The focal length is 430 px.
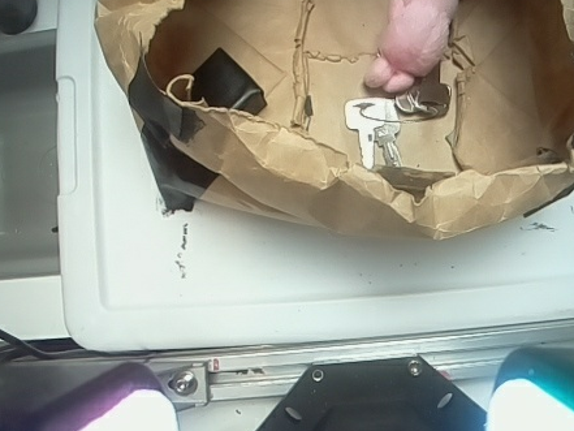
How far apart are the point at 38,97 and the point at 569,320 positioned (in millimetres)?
405

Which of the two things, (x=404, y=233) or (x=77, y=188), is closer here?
(x=404, y=233)

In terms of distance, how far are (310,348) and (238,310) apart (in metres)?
0.05

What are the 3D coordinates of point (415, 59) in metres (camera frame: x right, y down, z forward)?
(0.078, -0.096, 0.260)

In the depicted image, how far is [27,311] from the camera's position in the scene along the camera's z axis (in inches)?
12.04

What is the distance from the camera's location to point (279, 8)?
30.0cm

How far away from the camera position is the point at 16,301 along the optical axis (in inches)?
12.12

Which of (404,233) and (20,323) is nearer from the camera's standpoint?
(404,233)

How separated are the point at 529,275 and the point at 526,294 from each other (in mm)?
13

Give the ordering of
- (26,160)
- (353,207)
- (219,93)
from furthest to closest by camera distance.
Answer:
1. (26,160)
2. (219,93)
3. (353,207)

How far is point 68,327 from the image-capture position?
0.30 meters

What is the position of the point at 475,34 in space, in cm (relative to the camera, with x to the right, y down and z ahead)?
(12.9, -12.5, 28.6)

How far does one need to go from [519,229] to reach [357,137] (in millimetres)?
124

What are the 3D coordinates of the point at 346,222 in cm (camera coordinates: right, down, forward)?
(2.6, 0.3, 18.8)

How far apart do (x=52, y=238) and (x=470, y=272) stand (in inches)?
11.41

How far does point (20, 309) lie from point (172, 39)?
0.22 m

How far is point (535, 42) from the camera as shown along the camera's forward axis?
27.7 cm

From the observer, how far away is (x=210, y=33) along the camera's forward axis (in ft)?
0.99

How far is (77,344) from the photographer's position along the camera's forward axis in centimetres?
30.0

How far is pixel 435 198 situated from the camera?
0.17 m

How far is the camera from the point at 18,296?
30.8 centimetres

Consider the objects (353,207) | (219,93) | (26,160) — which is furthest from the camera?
(26,160)
